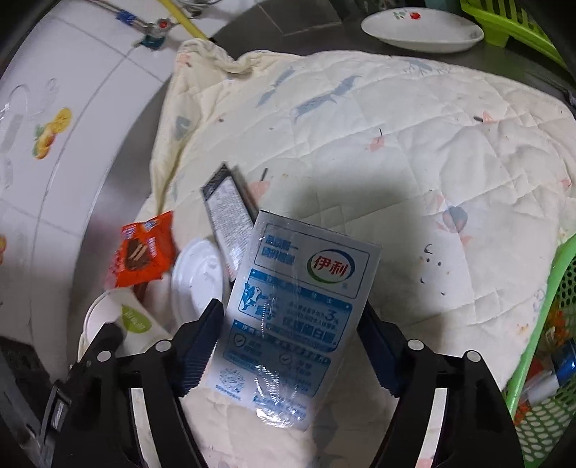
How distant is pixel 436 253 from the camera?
0.110m

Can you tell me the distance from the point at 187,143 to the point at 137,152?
0.096m

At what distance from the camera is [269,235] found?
0.106 metres

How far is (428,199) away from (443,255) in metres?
0.038

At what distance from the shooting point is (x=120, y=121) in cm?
26.2

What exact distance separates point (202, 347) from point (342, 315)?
62mm

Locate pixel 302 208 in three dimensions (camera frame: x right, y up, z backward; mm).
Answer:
(12, 28, -172)

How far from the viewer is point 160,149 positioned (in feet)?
0.960

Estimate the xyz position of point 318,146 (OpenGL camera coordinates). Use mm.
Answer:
(28, 87, -181)

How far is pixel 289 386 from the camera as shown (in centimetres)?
9.0

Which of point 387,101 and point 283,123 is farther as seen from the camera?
point 283,123

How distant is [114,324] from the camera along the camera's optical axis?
118mm

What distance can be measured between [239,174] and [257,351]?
188mm

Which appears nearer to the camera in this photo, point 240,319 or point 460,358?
point 460,358

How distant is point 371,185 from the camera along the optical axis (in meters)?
0.146

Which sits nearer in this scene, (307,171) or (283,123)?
(307,171)

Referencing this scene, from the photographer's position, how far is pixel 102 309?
0.127 metres

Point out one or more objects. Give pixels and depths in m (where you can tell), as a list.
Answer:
- white bowl [421, 25]
- green basket [543, 360]
- white lid [198, 277]: 0.219 m
